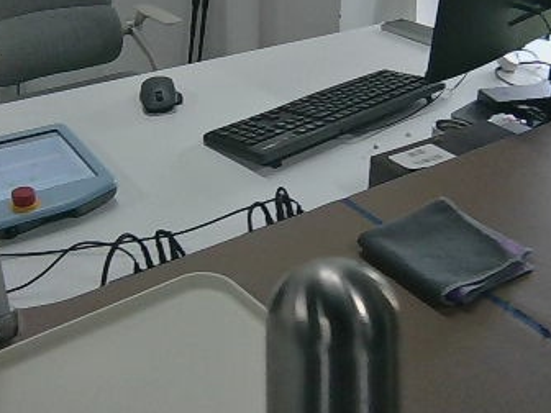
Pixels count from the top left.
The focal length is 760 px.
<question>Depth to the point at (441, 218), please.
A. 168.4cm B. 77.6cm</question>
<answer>B</answer>
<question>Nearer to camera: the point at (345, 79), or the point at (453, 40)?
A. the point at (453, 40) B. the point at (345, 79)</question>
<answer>A</answer>
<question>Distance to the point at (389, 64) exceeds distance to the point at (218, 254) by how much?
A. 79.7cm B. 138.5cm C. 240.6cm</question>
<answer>A</answer>
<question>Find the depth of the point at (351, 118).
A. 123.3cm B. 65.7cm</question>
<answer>A</answer>
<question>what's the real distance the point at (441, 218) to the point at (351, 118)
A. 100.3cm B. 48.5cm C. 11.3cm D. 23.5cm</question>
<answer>B</answer>
